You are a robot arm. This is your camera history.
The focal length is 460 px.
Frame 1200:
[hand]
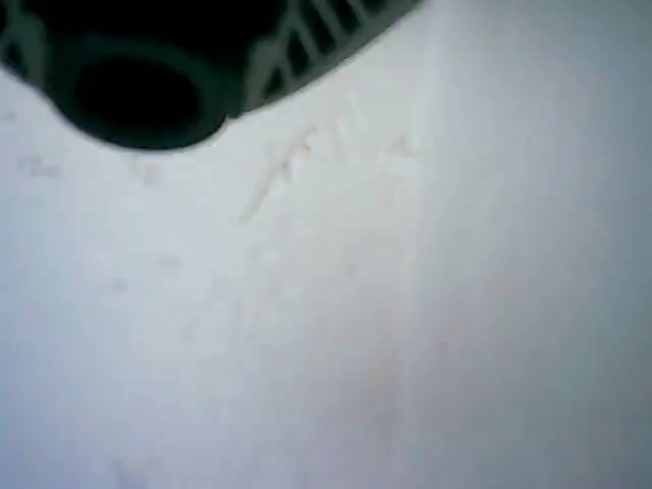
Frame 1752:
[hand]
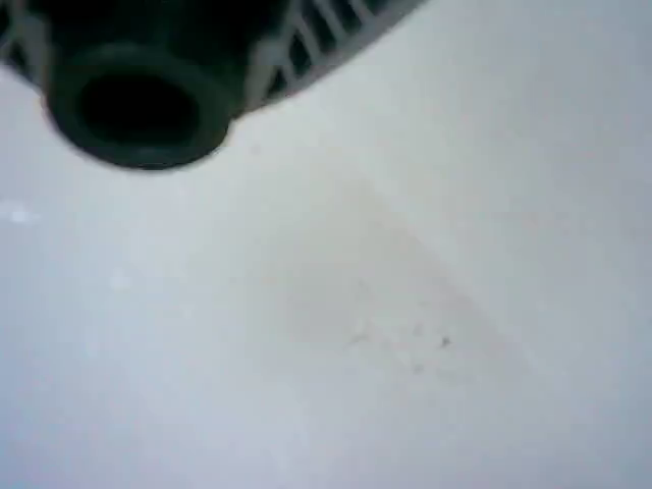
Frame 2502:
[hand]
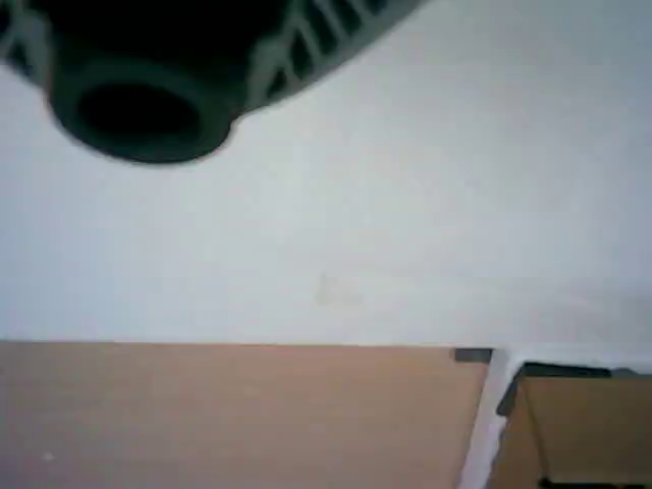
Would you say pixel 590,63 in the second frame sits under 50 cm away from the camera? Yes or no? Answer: Yes
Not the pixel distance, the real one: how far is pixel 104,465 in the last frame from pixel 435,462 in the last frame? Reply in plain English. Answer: The distance is about 16.7 cm.
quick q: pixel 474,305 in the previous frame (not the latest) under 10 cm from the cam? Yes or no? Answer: No
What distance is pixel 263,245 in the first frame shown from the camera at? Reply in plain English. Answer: It's 25.3 cm away.
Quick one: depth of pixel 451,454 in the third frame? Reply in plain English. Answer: 23.6 cm, roughly.
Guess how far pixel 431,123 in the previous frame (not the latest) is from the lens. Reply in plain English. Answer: Looks like 20.9 cm.
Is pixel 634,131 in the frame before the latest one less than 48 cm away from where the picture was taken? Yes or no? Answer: Yes
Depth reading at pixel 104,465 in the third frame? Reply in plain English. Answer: Around 23.0 cm.
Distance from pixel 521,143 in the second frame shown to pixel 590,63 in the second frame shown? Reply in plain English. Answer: I'd say 4.1 cm.
